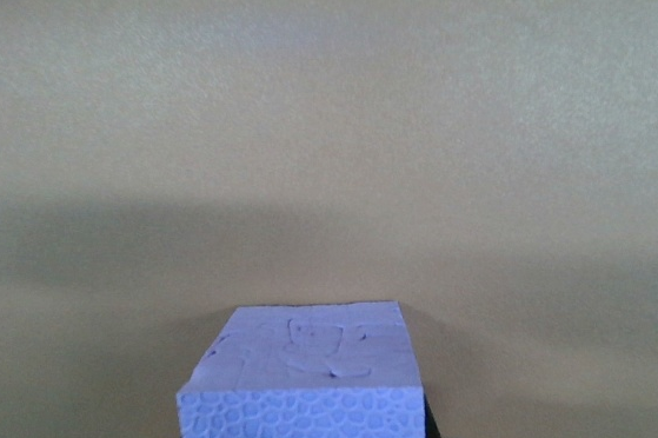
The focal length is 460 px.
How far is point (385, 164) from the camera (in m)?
0.158
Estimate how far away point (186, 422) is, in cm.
11.0
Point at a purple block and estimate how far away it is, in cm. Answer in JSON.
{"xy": [303, 402], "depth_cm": 10.8}
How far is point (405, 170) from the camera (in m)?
0.158
